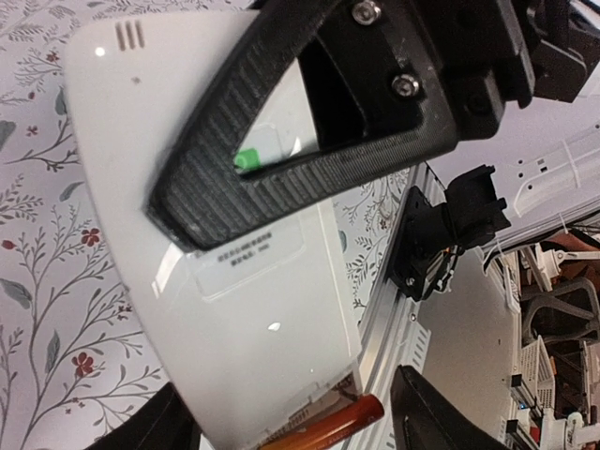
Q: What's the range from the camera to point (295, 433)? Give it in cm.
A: 8.5 centimetres
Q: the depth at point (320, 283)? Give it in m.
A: 0.081 metres
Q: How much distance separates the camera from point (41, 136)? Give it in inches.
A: 7.4 inches
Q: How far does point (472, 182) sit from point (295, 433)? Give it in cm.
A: 36.4 centimetres
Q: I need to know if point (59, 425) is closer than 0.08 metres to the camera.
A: no
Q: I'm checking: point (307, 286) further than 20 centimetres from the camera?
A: no
